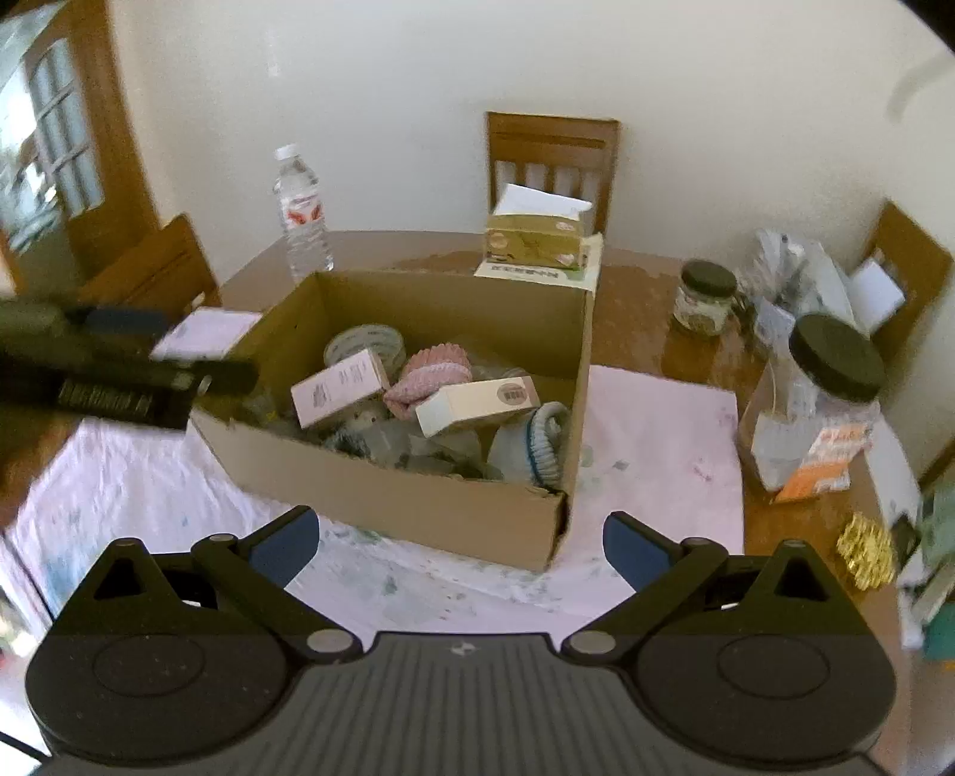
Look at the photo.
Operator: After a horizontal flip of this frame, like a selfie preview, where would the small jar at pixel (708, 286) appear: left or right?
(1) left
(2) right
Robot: 1
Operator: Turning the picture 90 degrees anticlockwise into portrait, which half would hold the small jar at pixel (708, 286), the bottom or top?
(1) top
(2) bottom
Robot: 1
